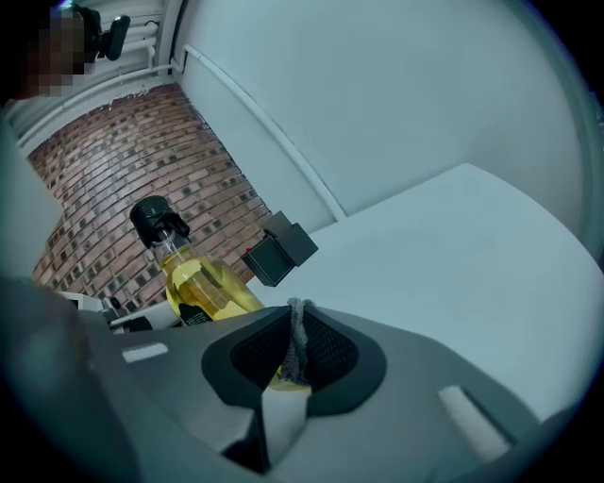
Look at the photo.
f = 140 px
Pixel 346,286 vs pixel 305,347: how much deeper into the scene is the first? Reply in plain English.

Seen from the camera, pixel 346,286 lies further off than pixel 305,347 by about 9.2 centimeters.

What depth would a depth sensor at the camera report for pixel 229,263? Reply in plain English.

Measured from the camera, pixel 229,263 is 63.2 centimeters away.

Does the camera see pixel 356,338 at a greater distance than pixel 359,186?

No

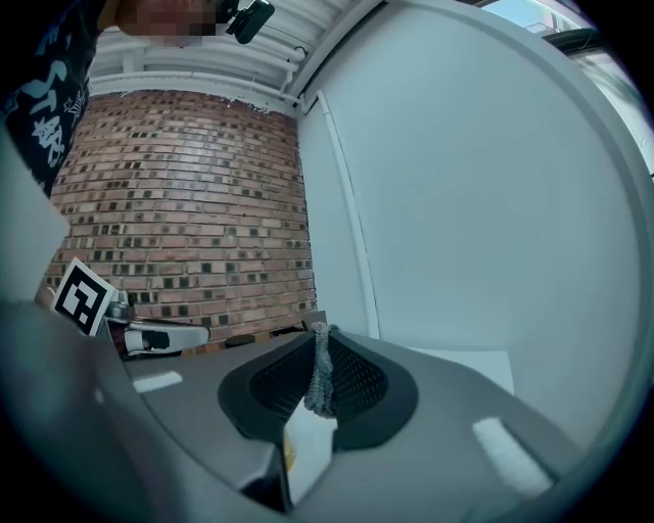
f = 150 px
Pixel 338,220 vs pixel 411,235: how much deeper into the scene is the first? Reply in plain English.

Seen from the camera, pixel 338,220 lies further off than pixel 411,235 by about 26.7 centimeters.

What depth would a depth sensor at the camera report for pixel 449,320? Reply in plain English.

Measured from the camera, pixel 449,320 is 34.2 centimeters away.

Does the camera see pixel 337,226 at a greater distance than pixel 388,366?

Yes

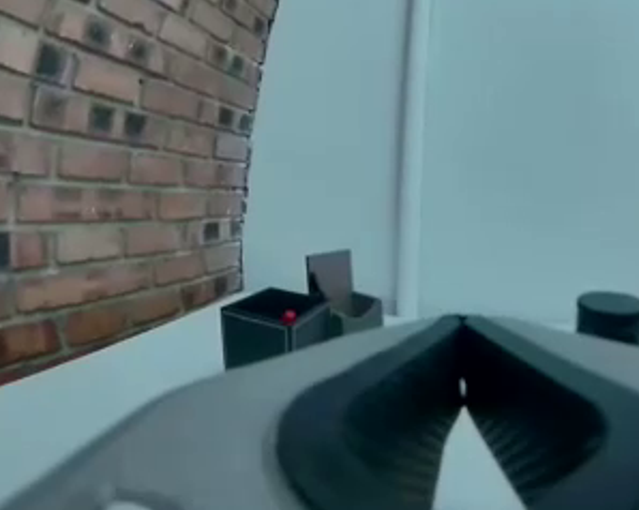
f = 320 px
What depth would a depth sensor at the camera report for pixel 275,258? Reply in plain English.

Measured from the camera, pixel 275,258 is 76.6 centimeters away.

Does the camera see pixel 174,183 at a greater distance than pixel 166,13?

Yes

